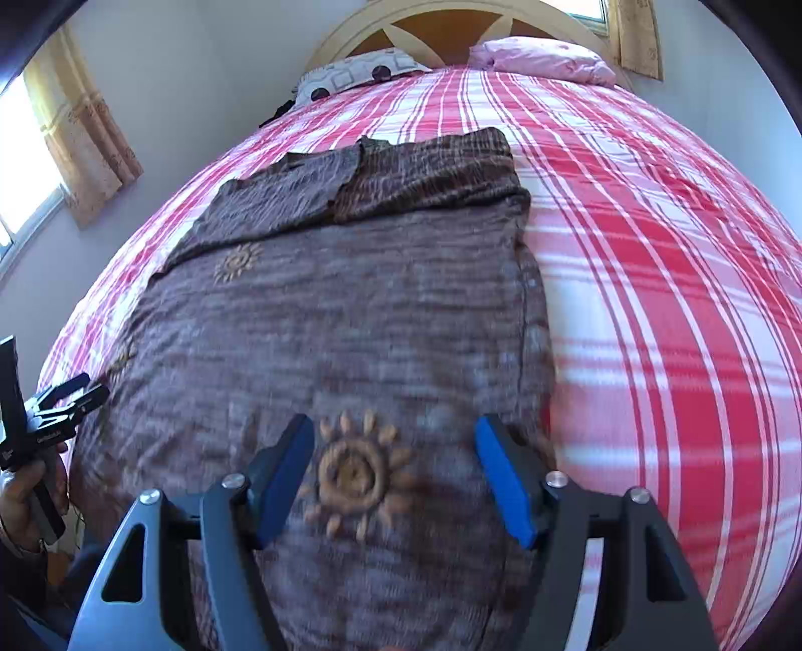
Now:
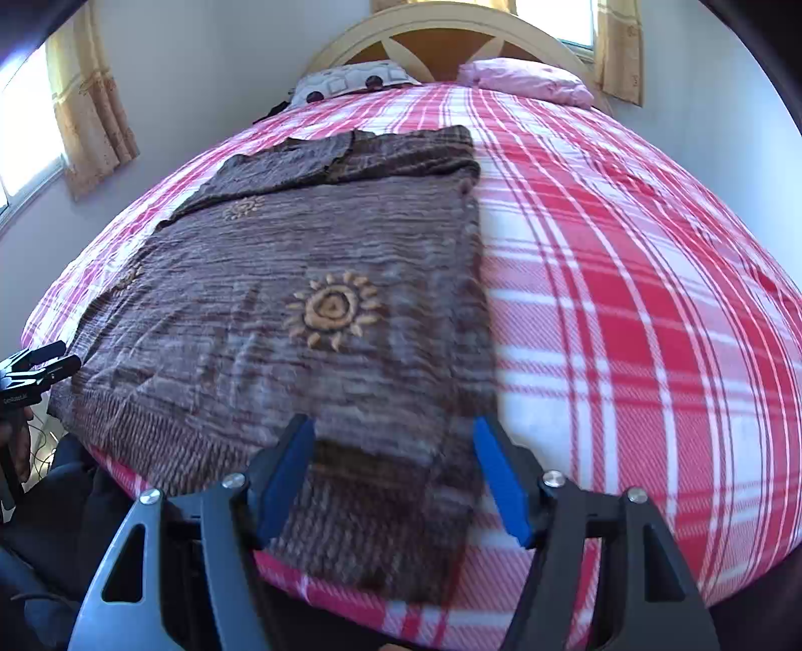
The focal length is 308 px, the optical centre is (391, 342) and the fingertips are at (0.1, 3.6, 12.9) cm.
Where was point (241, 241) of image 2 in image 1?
[233, 324]
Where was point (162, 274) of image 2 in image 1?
[153, 364]
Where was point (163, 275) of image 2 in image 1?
[154, 366]
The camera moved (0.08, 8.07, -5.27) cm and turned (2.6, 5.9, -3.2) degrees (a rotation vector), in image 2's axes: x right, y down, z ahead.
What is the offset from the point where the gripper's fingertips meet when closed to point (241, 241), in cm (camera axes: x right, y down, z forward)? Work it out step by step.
Match in image 1: (233, 324)
Lens distortion: too large to triangulate
Estimated depth ≈ 24.3 cm
Right of the camera ≈ -13.5 cm
Down from the camera ≈ -9.1 cm
Offset = (right, down, depth) - fingertips = (-13.5, -9.1, 24.3) - (0.1, 3.6, 12.9) = (-13.6, -12.7, 11.4) cm
Would the fingertips close on that exact spot? no
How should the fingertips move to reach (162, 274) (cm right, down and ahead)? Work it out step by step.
Match in image 1: (153, 364)
Lens distortion: too large to triangulate
Estimated depth ≈ 23.1 cm
Right of the camera ≈ -22.1 cm
Down from the camera ≈ -6.5 cm
Offset = (right, down, depth) - fingertips = (-22.1, -6.5, 23.1) - (0.1, 3.6, 12.9) = (-22.2, -10.1, 10.2) cm
Would the fingertips close on that exact spot? no
